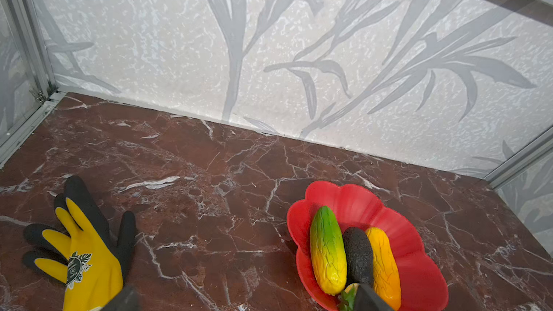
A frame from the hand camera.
If the glove at (x=81, y=258) were mistakenly moved to exactly where the avocado at (x=357, y=246) is, would it shift to the left or right?
right
If the avocado at (x=357, y=246) is pushed straight away from the glove at (x=81, y=258), which way does the avocado at (x=357, y=246) slide in the image, left or right?
right
Rotating the image by a half turn, which half holds the fruit bowl at (x=360, y=210), right or left?
left
If this photo were rotated a quarter turn clockwise, which part would the fruit bowl at (x=360, y=210) end up in, top or bottom?
bottom
